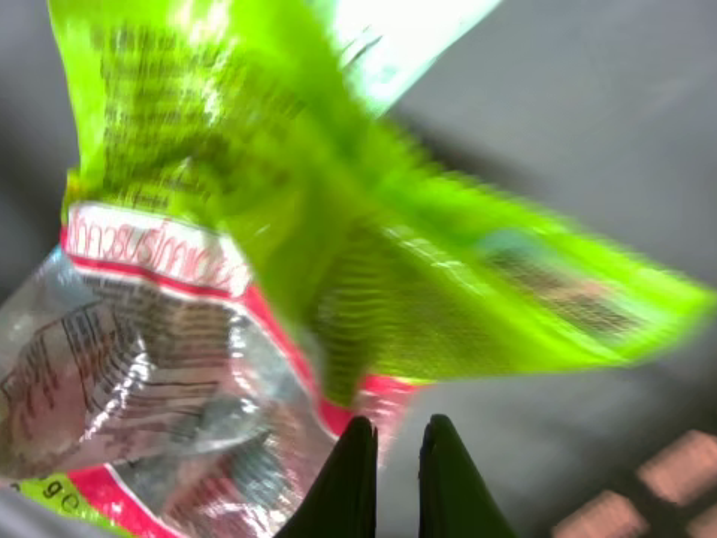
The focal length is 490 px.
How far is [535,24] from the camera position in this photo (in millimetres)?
128

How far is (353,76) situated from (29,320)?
0.357 feet

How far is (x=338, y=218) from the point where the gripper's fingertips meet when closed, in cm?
6.2

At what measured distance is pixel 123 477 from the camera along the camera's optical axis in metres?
0.147

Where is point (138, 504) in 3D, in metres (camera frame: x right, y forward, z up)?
(-0.067, 0.151, -0.071)

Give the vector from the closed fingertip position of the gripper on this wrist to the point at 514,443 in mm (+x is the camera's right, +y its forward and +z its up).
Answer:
(50, 74, -28)

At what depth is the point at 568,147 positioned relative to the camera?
13.9cm

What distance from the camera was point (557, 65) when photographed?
13.2cm

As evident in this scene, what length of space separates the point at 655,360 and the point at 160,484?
167 mm

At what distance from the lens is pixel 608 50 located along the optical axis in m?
0.132

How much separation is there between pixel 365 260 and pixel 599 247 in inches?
2.98

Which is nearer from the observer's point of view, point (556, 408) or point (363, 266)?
point (363, 266)

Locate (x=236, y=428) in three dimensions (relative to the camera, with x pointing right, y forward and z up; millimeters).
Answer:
(-36, 146, -47)

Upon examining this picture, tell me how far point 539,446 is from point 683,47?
13.6 centimetres

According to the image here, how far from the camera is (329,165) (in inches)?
5.17

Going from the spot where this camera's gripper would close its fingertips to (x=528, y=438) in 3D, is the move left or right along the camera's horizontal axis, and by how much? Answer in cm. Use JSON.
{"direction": "right", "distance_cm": 5.5}

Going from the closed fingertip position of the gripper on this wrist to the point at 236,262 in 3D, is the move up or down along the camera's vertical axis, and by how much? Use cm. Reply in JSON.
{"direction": "up", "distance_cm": 3.6}

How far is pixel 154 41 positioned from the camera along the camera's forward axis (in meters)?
0.115

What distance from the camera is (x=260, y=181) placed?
5.11 inches

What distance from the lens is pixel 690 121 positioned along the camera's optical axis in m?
0.139

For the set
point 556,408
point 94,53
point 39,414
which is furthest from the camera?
point 556,408

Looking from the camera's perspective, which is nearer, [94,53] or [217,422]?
[94,53]

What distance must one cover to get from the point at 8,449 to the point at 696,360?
0.708 ft

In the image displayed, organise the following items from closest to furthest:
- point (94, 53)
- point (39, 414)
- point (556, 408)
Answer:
point (94, 53)
point (39, 414)
point (556, 408)

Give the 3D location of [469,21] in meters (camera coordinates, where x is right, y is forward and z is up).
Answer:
(0.030, 0.127, 0.066)

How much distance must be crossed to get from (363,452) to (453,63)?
0.337 ft
